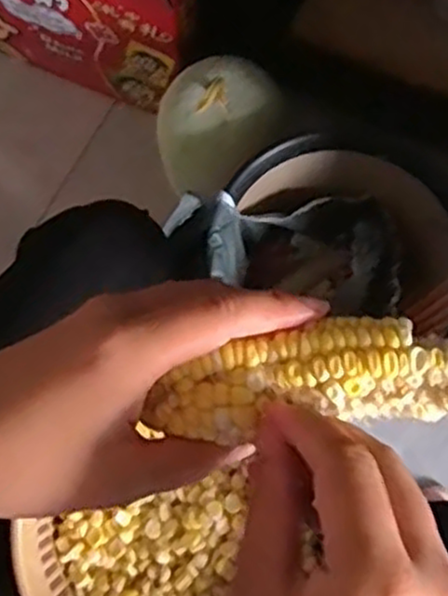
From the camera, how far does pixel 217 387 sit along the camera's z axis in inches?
10.97

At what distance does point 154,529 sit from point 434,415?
30.7cm

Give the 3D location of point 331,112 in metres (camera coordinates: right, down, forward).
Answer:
(0.150, -0.260, 1.004)

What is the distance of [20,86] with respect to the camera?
1.036m

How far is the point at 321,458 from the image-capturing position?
243 millimetres

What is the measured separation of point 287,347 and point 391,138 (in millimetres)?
790

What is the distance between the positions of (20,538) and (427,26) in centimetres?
76.1

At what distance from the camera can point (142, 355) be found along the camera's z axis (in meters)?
0.258

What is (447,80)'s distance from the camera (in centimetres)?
93.8

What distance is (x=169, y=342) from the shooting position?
0.854 ft

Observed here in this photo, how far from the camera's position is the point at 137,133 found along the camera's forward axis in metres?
0.992

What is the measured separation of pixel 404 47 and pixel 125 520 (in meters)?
0.697

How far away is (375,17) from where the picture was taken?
927mm

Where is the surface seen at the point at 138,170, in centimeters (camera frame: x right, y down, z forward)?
(-11.6, -17.5, 99.2)

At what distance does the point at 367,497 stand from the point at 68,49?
848mm

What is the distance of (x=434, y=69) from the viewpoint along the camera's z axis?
938mm

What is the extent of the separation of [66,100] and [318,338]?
0.845 metres

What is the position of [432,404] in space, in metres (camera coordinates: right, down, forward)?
(0.073, 0.036, 0.267)
